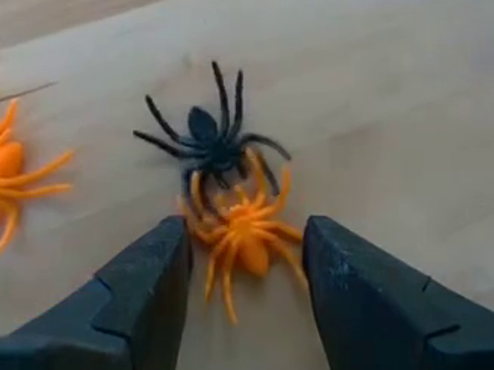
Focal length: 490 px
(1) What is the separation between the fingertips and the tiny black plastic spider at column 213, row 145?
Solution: About 24 millimeters.
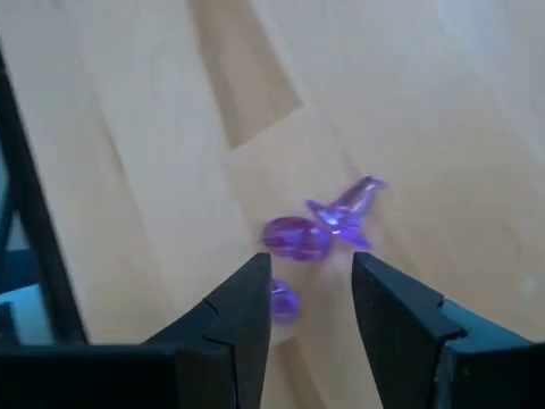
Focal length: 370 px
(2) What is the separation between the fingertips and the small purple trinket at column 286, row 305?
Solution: About 24 millimeters.
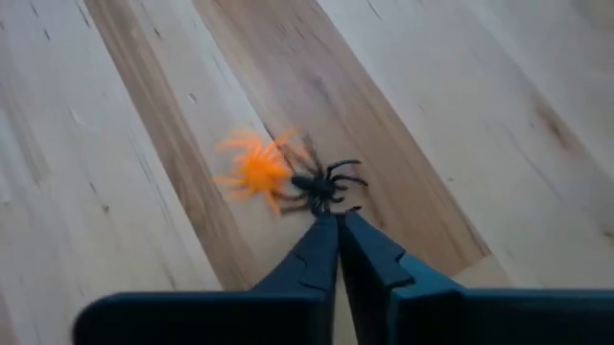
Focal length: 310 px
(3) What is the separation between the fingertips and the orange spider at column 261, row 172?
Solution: About 34 millimeters.
